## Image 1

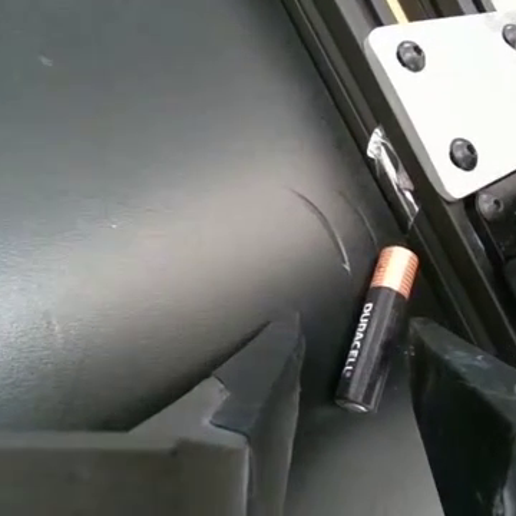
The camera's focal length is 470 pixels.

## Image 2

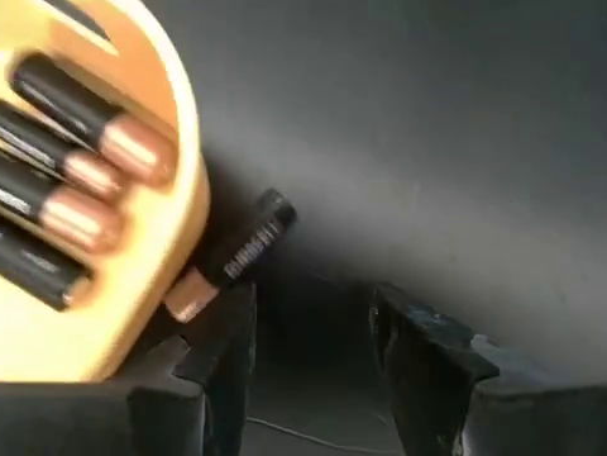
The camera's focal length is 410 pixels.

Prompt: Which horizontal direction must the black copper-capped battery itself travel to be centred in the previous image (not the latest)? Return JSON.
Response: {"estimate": "left"}

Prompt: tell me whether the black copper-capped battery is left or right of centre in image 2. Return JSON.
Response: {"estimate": "left"}

